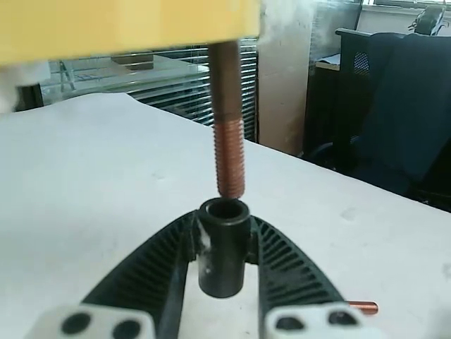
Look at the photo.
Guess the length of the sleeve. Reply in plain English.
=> Tip to tip, the sleeve measures about 4.1 centimeters.
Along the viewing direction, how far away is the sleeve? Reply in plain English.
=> The camera sees the sleeve at a depth of 12.1 centimeters.
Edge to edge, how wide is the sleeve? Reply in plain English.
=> The span of the sleeve from edge to edge is 2.2 centimeters.
